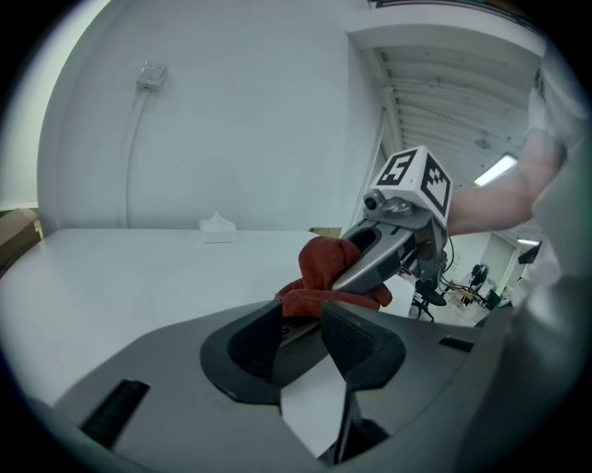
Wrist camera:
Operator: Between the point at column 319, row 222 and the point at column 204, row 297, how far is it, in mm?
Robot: about 1022 mm
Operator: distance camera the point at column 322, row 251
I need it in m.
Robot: about 0.147 m
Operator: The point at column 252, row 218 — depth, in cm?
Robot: about 67.4 cm
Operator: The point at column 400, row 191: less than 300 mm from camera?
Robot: yes
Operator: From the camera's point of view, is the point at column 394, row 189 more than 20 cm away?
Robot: no
